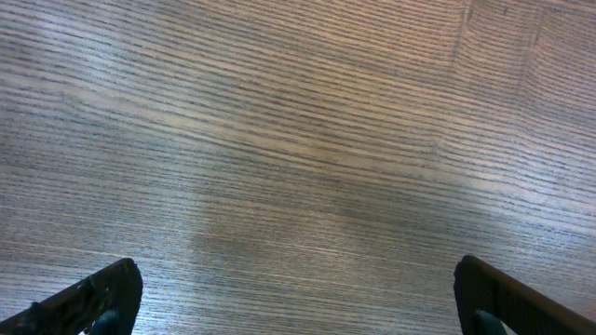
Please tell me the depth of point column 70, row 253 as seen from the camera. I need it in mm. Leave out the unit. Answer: 130
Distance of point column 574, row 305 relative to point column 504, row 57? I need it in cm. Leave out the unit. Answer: 13.2
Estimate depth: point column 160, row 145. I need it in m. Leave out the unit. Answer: 0.132
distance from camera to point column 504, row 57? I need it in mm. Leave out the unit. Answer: 145
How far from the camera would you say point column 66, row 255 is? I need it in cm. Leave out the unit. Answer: 13.0
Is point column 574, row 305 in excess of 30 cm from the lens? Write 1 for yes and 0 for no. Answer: 0
